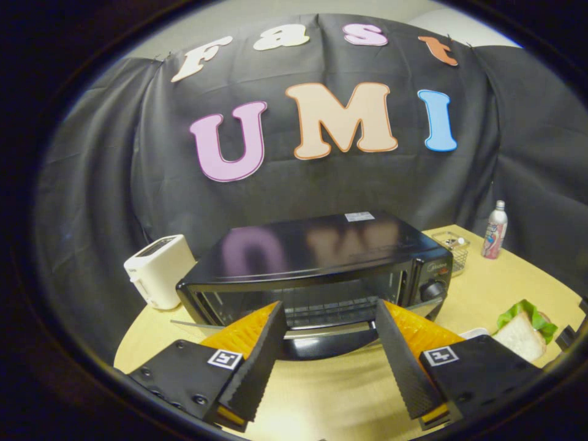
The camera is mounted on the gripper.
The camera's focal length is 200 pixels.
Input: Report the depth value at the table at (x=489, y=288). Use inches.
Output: 10.4 in, roughly.
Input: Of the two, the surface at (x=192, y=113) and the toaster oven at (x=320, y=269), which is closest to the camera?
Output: Closer: the toaster oven at (x=320, y=269)
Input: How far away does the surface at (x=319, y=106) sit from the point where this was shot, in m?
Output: I'd estimate 0.567 m.
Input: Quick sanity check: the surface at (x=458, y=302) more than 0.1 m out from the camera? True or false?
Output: True
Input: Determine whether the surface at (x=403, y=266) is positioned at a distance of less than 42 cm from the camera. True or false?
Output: True
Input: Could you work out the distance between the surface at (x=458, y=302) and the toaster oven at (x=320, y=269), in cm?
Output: About 34.0 cm, straight-line.
